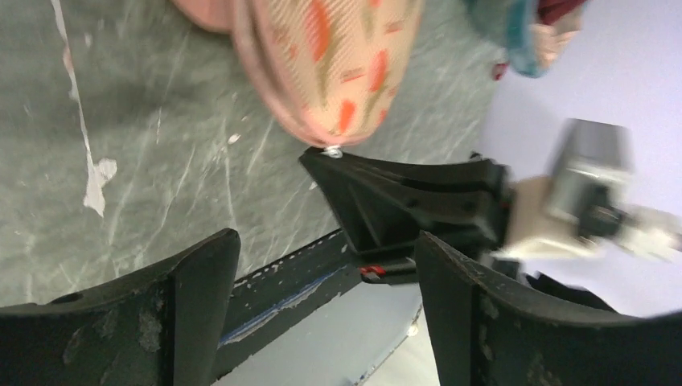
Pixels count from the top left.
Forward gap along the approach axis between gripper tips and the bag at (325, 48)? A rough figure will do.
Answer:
10 centimeters
